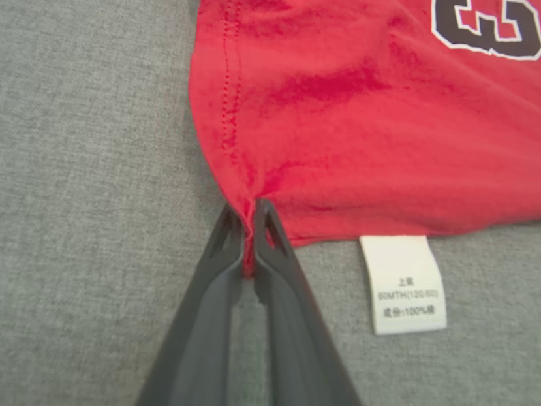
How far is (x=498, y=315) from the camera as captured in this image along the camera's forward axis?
12.0 cm

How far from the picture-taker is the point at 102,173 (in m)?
0.098

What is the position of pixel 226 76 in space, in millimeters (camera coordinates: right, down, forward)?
(-17, -51, 125)

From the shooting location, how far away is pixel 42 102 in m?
0.102

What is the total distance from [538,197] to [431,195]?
0.054m

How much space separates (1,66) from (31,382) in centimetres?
10.8

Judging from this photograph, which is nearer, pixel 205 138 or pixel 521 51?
pixel 205 138

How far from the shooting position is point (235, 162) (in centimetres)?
11.2

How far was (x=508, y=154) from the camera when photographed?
0.153m

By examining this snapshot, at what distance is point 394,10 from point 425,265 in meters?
0.131

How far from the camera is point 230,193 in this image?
100 millimetres

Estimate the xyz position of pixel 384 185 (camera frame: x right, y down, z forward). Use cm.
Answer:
(4.3, -0.7, 12.3)

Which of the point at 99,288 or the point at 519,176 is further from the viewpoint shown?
the point at 519,176

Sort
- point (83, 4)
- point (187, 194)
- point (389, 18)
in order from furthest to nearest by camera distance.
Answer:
point (389, 18), point (83, 4), point (187, 194)

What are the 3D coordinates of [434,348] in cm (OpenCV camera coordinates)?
(5.3, 4.7, 10.9)

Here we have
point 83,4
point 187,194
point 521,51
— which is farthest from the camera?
point 521,51

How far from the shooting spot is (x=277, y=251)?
84 mm

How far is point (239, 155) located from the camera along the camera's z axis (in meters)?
0.115

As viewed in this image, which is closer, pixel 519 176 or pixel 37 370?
pixel 37 370

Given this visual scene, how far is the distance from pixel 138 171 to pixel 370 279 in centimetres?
8.5

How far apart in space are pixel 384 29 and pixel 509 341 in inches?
5.60

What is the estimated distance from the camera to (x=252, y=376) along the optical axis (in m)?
0.090

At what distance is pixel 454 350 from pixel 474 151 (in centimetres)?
8.6
